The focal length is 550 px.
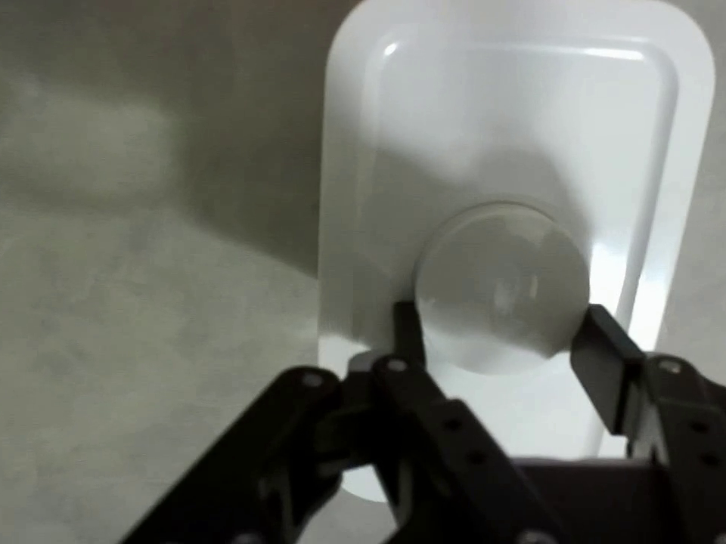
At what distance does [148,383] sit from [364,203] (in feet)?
0.821

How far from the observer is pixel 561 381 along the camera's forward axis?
0.597 feet

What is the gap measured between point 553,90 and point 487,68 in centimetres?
2.1

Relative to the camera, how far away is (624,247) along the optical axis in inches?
6.75

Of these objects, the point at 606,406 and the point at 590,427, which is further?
the point at 590,427

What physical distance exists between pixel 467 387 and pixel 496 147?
7.8 cm

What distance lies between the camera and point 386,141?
16.3 centimetres

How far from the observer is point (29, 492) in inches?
15.27

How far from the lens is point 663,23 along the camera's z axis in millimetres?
148

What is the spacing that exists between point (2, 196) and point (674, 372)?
1.114ft

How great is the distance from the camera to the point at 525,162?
16.4 centimetres

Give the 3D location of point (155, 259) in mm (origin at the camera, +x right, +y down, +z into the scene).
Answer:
(-119, -7, 331)

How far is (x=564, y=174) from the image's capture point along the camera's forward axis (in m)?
0.165

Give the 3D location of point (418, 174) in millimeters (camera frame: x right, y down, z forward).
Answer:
(17, -29, 165)

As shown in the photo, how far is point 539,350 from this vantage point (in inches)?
6.48

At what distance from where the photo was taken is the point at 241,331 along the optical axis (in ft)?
1.138

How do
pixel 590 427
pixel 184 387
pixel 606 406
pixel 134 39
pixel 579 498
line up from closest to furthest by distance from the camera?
pixel 579 498 → pixel 606 406 → pixel 590 427 → pixel 134 39 → pixel 184 387

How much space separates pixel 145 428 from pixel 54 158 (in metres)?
0.174

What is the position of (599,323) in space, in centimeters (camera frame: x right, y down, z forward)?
(6.5, 1.4, 14.8)

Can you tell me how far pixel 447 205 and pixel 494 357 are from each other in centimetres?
4.9

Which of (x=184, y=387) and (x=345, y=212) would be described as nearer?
(x=345, y=212)

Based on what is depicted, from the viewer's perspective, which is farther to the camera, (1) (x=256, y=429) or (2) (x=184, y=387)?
(2) (x=184, y=387)

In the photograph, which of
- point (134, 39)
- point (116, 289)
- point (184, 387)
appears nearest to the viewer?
point (134, 39)
